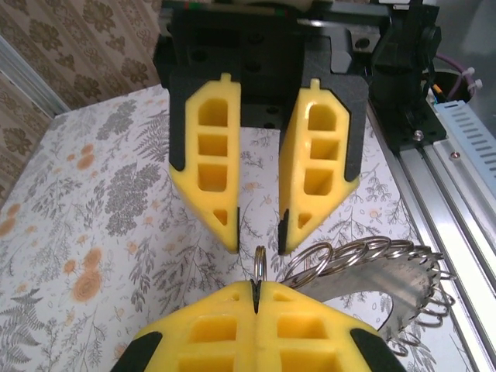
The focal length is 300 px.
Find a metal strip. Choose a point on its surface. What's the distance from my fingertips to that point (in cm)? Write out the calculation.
Where the fingertips would meet: at (256, 296), depth ≈ 9.4 cm
Metal strip: at (14, 67), depth ≈ 70.6 cm
Ahead = object depth − fingertip depth = 70.6 − 9.4 = 61.2 cm
Right of the fingertips ≈ -56.0 cm
Down from the fingertips ≈ -31.5 cm
Straight-line distance = √(ahead² + right² + down²) = √(61.2² + (-56.0)² + (-31.5)²) = 88.7 cm
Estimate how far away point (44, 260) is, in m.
0.474
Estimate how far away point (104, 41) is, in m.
0.684
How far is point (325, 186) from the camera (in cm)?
11.7
